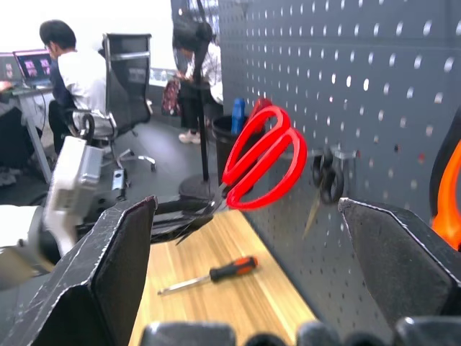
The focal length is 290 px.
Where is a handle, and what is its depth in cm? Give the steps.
Pixel: (245, 264)
Endpoints: (210, 276), (257, 261)
Size in the image = √((257 − 210)² + (276 − 261)²) = 49 px
True size ≈ 8.6 cm
Distance = focal length × true size ÷ size in the image = 290 × 8.6 ÷ 49 = 50.9 cm
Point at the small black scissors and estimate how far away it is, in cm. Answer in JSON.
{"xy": [327, 174], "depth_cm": 30.3}
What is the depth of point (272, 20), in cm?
40.3
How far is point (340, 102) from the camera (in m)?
0.30
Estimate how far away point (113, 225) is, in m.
0.07
